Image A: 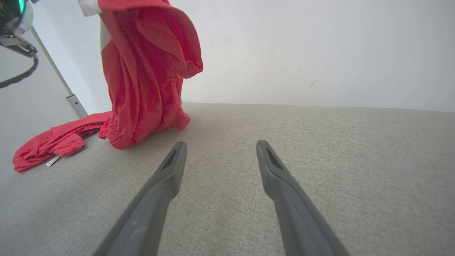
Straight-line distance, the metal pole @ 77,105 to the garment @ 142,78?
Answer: 99.4 centimeters
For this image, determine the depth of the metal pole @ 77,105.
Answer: 93.0 centimeters
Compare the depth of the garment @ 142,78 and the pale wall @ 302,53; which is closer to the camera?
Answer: the garment
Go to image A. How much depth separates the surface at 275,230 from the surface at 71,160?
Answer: 17.4 centimeters
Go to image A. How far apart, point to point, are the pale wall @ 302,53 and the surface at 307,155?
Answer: 33.7 centimeters
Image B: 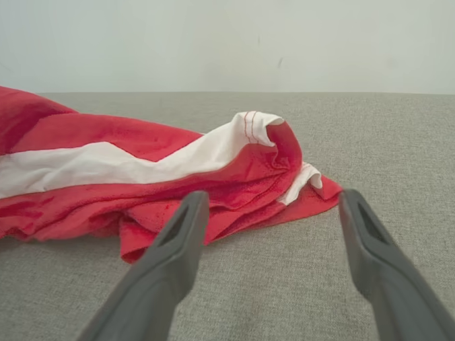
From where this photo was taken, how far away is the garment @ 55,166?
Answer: 23.5 centimeters
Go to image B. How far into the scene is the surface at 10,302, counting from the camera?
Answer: 20.9 centimeters
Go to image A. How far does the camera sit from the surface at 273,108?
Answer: 35.7 centimeters
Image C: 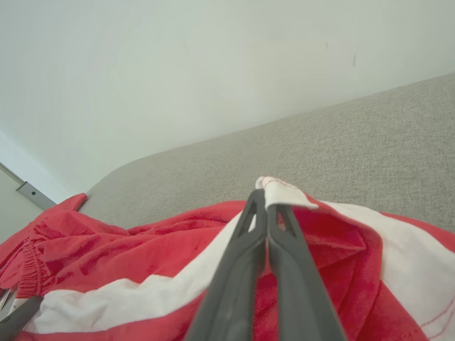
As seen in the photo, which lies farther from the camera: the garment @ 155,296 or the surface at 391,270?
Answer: the garment @ 155,296
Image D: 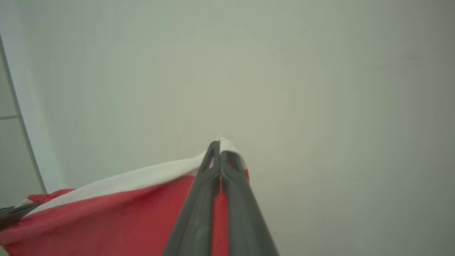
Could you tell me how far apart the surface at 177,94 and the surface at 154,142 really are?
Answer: 14.9 centimeters
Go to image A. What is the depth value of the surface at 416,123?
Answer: 22.4 centimeters
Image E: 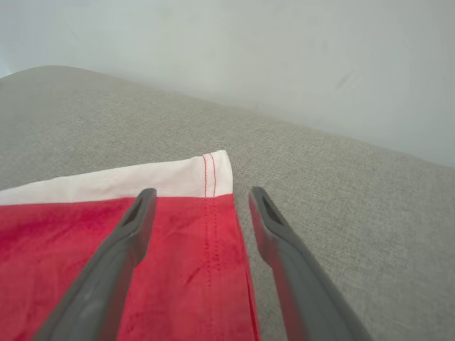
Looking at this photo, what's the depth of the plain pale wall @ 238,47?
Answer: 36.7 centimeters
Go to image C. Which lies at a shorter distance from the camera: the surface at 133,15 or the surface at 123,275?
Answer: the surface at 123,275
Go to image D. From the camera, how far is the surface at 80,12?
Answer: 44.7 centimeters
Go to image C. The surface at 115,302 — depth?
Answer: 17.5 centimeters
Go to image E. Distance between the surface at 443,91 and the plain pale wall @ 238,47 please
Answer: 26.2 centimeters
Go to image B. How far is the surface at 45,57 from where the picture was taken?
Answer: 73.1 centimeters
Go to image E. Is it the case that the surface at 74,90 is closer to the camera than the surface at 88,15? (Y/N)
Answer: Y
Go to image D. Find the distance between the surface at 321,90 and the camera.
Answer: 33.1 centimeters
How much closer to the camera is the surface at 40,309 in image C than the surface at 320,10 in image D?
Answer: 10.0 centimeters
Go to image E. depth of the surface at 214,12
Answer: 35.5 centimeters
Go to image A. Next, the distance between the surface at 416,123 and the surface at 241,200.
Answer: 25.8 centimeters
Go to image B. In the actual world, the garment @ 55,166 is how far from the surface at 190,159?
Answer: 9.2 centimeters
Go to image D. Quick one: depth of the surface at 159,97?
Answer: 46.1 centimeters
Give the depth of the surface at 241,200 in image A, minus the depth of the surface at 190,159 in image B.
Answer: -3.9 centimeters
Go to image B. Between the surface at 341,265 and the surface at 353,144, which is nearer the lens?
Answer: the surface at 341,265
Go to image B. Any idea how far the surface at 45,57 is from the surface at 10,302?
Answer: 64.4 centimeters
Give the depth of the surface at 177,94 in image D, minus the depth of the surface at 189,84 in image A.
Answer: -18.8 centimeters
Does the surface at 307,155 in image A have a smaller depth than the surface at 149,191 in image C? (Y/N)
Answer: Y
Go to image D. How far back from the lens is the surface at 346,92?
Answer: 31.8 centimeters
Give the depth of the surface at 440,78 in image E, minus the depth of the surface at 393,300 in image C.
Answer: 16.8 centimeters
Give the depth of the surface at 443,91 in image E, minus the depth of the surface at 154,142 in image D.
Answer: -21.1 centimeters
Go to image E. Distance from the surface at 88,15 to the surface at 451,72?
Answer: 61.8 centimeters
